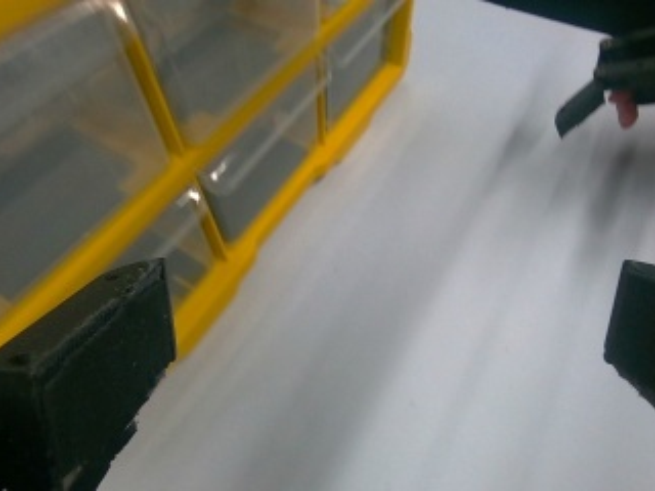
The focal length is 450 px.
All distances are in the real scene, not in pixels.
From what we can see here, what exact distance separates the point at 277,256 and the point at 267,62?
0.462 feet

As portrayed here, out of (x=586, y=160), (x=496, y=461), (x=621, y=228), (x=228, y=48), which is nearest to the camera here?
(x=228, y=48)

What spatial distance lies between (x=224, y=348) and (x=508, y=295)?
0.198m

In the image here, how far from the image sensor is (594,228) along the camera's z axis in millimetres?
334

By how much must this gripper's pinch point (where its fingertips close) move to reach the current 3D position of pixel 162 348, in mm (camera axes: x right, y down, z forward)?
(-47, 12, -27)

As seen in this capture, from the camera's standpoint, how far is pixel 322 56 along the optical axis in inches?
11.03

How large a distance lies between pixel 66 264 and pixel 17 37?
86 mm

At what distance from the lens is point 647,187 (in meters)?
0.352

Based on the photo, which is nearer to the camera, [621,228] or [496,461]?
[496,461]

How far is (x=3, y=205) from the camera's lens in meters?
0.152

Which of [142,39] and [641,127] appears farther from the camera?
[641,127]

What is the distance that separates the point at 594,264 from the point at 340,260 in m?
0.188

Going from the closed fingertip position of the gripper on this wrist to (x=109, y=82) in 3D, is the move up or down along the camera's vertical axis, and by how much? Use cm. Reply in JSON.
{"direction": "up", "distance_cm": 6.7}

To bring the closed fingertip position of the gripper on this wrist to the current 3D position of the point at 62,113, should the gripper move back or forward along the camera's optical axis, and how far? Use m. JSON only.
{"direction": "forward", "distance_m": 0.043}

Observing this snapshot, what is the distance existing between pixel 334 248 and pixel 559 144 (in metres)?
0.225

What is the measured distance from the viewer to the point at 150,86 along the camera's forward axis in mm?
180

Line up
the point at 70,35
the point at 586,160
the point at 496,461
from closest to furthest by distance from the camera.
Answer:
the point at 70,35, the point at 496,461, the point at 586,160

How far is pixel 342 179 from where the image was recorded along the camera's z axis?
1.214 ft

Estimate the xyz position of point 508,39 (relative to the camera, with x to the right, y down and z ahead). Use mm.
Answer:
(193, -219, 461)

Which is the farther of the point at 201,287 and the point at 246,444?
the point at 201,287

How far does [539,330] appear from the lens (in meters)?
0.292

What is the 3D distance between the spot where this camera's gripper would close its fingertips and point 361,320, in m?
0.193

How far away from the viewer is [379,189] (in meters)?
0.364

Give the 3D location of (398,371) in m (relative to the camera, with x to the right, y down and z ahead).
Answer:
(0.045, 0.080, 0.281)

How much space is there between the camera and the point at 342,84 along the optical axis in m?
0.340

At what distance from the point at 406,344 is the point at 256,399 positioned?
0.101 m

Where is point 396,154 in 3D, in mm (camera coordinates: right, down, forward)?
(60, -79, 384)
